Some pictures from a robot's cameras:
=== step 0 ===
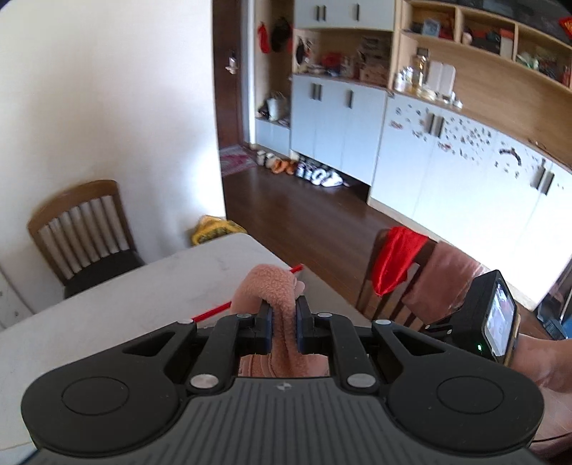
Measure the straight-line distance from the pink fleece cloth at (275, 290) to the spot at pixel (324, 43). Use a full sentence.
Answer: The real-world distance between the pink fleece cloth at (275, 290) and the spot at pixel (324, 43) is approximately 9.1 feet.
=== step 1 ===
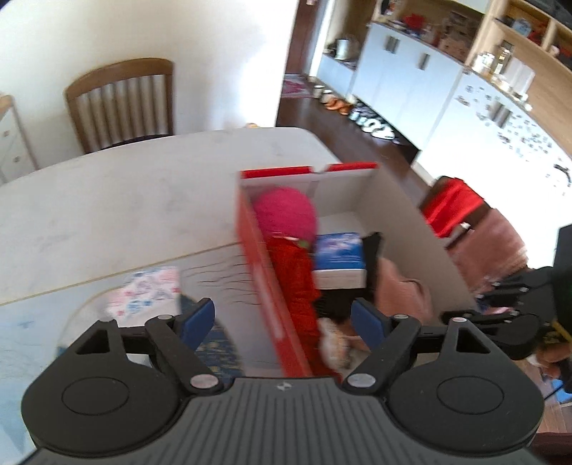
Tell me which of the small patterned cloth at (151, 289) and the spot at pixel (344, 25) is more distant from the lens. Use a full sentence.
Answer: Of the small patterned cloth at (151, 289) and the spot at pixel (344, 25), the one farther from the camera is the spot at pixel (344, 25).
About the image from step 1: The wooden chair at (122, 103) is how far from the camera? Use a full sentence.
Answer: The picture puts the wooden chair at (122, 103) at a depth of 2.8 feet.
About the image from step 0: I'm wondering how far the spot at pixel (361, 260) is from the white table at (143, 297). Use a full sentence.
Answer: The straight-line distance between the white table at (143, 297) and the spot at pixel (361, 260) is 4.7 feet.
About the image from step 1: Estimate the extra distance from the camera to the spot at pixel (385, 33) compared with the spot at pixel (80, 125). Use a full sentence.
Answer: The front-to-back separation from the spot at pixel (80, 125) back to the spot at pixel (385, 33) is 3.0 feet.
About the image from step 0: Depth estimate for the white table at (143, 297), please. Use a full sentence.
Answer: The estimated depth of the white table at (143, 297) from the camera is 1.6 feet.
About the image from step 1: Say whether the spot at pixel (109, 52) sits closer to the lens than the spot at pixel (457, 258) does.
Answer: No
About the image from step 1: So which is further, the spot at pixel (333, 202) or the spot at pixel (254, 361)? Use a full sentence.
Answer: As for the spot at pixel (333, 202) and the spot at pixel (254, 361), the farther away is the spot at pixel (333, 202).
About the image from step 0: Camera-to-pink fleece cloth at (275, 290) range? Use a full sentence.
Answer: Looking through the camera, the pink fleece cloth at (275, 290) is about 0.4 feet away.
